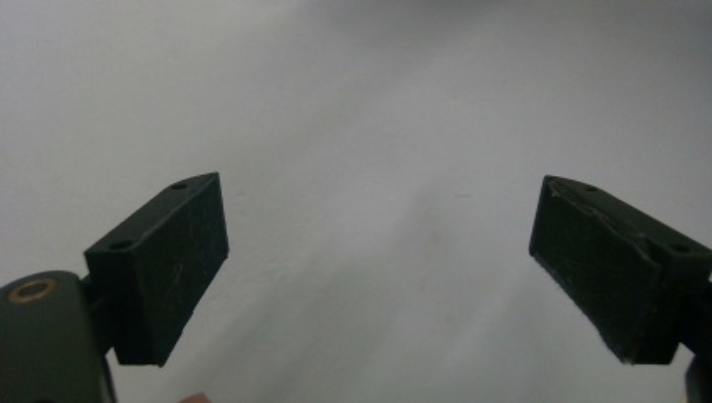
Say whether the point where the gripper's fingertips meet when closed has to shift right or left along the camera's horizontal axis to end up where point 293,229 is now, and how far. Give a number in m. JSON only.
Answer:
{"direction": "left", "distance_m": 0.030}

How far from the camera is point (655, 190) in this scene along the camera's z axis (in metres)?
0.164

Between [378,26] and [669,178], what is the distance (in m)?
0.166

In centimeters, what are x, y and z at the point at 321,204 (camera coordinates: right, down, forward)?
(-1.4, 0.1, 15.2)

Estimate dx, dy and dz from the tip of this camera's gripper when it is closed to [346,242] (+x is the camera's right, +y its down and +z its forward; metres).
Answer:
(-0.008, 0.021, 0.036)

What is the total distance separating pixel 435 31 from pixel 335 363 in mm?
185

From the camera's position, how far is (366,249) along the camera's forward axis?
14.3 centimetres

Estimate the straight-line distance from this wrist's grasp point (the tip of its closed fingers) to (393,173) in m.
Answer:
0.055

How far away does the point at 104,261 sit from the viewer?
65mm

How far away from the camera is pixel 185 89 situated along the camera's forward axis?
0.589 ft

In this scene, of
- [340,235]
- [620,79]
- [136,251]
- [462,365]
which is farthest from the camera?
[620,79]

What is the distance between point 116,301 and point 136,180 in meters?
0.102

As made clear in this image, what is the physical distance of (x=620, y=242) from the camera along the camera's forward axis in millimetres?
70

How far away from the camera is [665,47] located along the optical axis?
0.215 metres

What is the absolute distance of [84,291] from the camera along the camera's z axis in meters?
0.066

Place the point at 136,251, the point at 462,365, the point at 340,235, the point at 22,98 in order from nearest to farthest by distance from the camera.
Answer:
the point at 136,251
the point at 462,365
the point at 340,235
the point at 22,98

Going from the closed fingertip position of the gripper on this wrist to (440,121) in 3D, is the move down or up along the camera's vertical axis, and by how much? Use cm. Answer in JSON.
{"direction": "up", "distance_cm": 3.4}

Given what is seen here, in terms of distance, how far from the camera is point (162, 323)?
0.072 m

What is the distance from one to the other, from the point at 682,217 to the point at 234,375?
193mm

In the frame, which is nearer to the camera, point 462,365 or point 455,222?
point 462,365

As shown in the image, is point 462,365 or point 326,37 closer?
point 462,365

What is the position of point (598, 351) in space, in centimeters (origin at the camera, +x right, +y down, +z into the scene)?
(8.6, 5.3, 12.8)

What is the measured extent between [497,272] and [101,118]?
18.7 centimetres

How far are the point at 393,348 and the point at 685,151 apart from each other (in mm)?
173

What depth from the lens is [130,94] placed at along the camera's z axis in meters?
0.176

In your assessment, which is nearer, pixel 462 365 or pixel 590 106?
pixel 462 365

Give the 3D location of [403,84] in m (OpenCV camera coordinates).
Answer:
(0.025, -0.061, 0.188)
